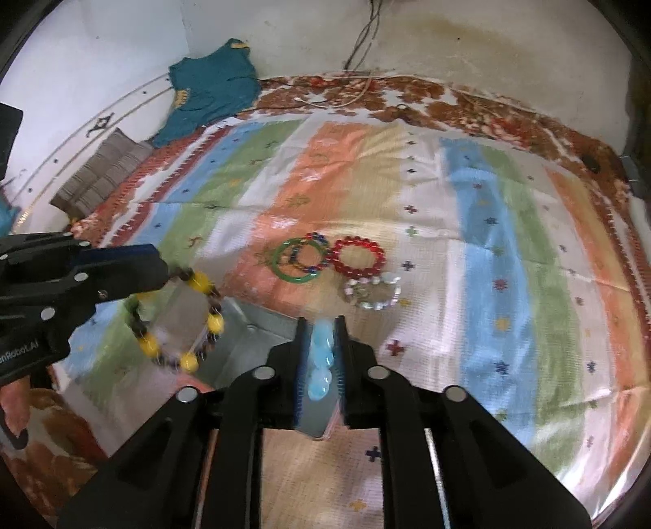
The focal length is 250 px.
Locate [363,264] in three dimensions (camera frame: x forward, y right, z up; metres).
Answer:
(0.328, 0.050, 0.003)

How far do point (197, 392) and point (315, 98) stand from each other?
35.19 inches

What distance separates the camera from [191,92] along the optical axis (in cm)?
72.4

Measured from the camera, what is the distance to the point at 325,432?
0.517 ft

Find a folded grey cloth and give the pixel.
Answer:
(101, 174)

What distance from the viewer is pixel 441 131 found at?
562 millimetres

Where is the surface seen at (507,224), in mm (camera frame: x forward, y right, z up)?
(347, 318, 74)

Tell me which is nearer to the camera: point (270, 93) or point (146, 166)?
point (146, 166)

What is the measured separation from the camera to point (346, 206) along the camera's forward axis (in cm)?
39.1

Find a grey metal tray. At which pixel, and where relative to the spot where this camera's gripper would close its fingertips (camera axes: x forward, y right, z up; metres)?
(252,330), offset (0.147, -0.085, -0.037)

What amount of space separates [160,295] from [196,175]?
32.9 centimetres

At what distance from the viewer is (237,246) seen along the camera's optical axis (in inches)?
14.08

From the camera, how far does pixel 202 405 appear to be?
0.062 meters

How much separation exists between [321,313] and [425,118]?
0.660m

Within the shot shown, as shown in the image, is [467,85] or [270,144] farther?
[467,85]

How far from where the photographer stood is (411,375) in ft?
0.754

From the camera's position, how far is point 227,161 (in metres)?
0.524

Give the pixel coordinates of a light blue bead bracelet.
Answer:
[321,358]

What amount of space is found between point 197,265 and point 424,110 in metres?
0.752
